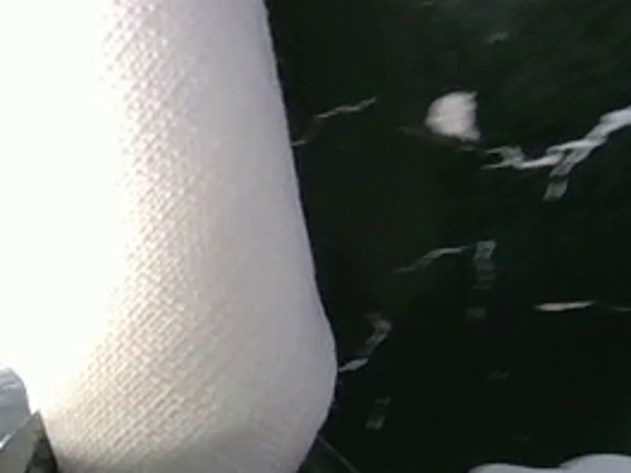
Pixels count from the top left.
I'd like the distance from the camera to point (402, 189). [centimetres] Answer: 12.9cm.
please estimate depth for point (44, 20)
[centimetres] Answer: 9.1cm.
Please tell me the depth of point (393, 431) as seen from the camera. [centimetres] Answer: 14.3cm.
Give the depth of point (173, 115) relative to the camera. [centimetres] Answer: 9.5cm.
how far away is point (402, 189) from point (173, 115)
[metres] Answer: 0.044m.
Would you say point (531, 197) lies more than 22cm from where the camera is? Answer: No.
